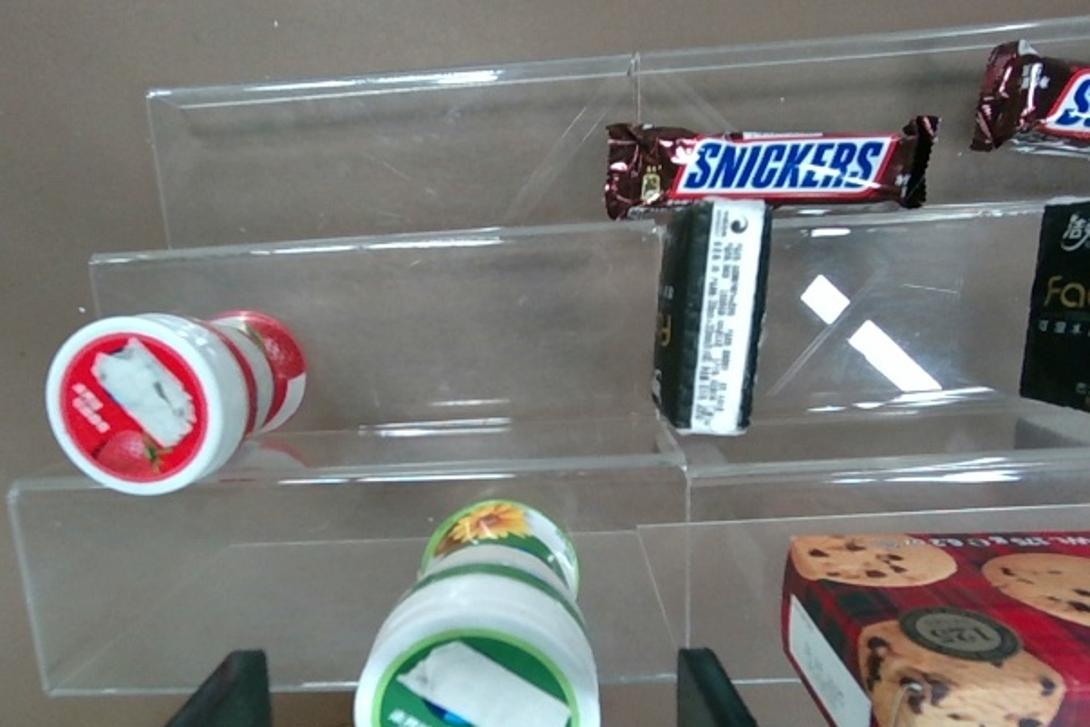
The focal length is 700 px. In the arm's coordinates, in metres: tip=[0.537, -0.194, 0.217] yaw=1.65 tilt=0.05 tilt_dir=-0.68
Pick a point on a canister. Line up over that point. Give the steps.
Canister: pixel (479, 689)
Spot straight below the gripper: (476, 656)
Gap right in the image ~ 0.001 m
Gap up in the image ~ -0.004 m
Image right, in the arm's axes = (cos(yaw), sin(yaw)) = (cos(1.65), sin(1.65)) = (-0.079, 0.997)
Image up, in the arm's axes = (-sin(yaw), cos(yaw)) = (-0.997, -0.079)
Move = gap right * image right + gap up * image up = 0.001 * (-0.079, 0.997) + (-0.004) * (-0.997, -0.079) = (0.004, 0.001) m
Goal = tip + move = (0.537, -0.194) + (0.004, 0.001) = (0.541, -0.193) m
Length of the move = sqrt(0.004**2 + 0.001**2) = 0.004 m
Already lined up (within 0.02 m)? 0.004 < 0.02, so yes
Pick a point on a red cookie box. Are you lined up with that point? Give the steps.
Red cookie box: pixel (946, 660)
Spot straight below the gripper: (476, 656)
Gap right in the image ~ 0.104 m
Gap up in the image ~ -0.004 m
Image right, in the arm's axes = (cos(yaw), sin(yaw)) = (cos(1.65), sin(1.65)) = (-0.079, 0.997)
Image up, in the arm's axes = (-sin(yaw), cos(yaw)) = (-0.997, -0.079)
Move = gap right * image right + gap up * image up = 0.104 * (-0.079, 0.997) + (-0.004) * (-0.997, -0.079) = (-0.004, 0.104) m
Goal = tip + move = (0.537, -0.194) + (-0.004, 0.104) = (0.533, -0.090) m
Length of the move = sqrt((-0.004)**2 + 0.104**2) = 0.104 m
Lined up (within 0.02 m)? 0.104 >= 0.02, so no
